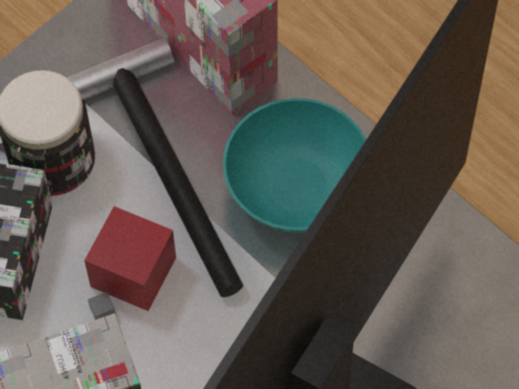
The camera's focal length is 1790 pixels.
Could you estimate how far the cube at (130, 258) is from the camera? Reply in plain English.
Its depth is about 5.4 ft.
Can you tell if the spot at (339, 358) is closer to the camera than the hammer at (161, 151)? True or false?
True.
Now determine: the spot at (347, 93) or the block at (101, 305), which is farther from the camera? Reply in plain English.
The spot at (347, 93) lies farther out.
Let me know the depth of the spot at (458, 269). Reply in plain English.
Somewhere near 5.6 ft.
